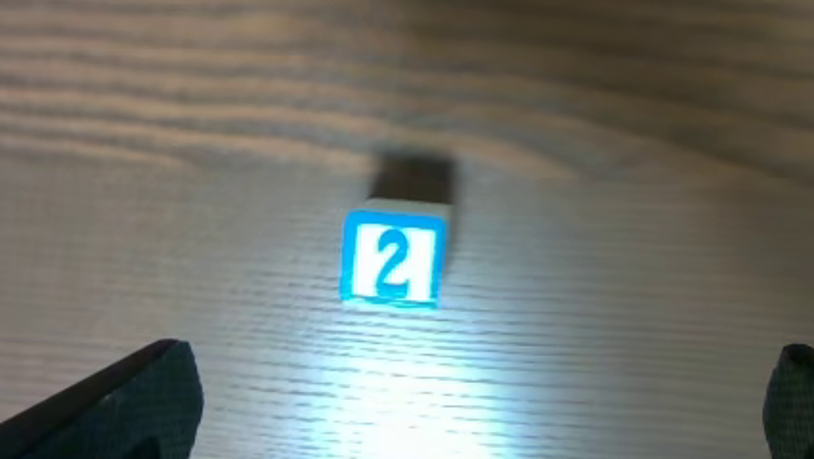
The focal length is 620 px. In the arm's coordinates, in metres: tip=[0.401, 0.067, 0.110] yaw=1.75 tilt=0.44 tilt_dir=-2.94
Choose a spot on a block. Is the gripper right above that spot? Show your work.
Block: at (392, 257)
Going straight down, the gripper lands at: (477, 245)
Offset right in the picture ~ -0.025 m
Offset up in the picture ~ 0.001 m
Picture right, in the arm's axes = (cos(yaw), sin(yaw)) = (cos(1.75), sin(1.75)) = (-0.178, 0.984)
Picture up, in the arm's axes = (-sin(yaw), cos(yaw)) = (-0.984, -0.178)
Move = offset right * picture right + offset up * picture up = -0.025 * (-0.178, 0.984) + 0.001 * (-0.984, -0.178) = (0.003, -0.025) m
New position = tip + move = (0.401, 0.067) + (0.003, -0.025) = (0.404, 0.042) m
Distance to move = sqrt(0.003**2 + (-0.025)**2) = 0.025 m
Lined up (within 0.02 m)? 0.025 >= 0.02, so no
